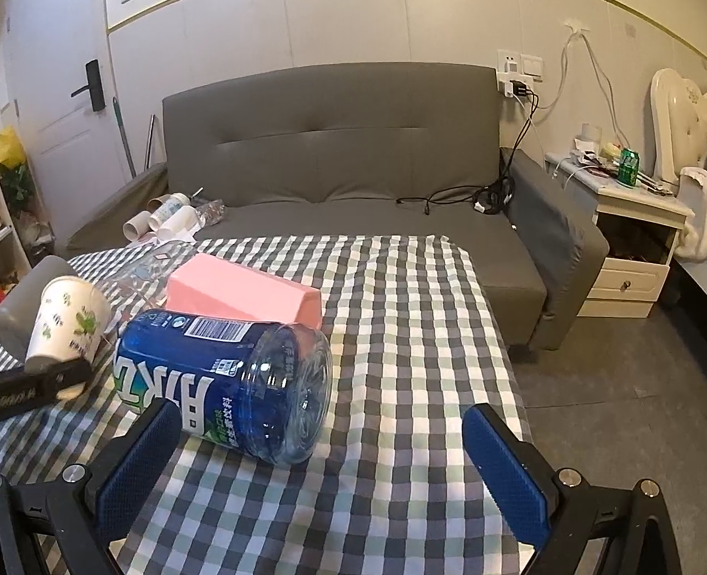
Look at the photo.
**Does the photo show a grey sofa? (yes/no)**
yes

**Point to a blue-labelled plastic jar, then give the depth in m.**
[225, 375], 0.129 metres

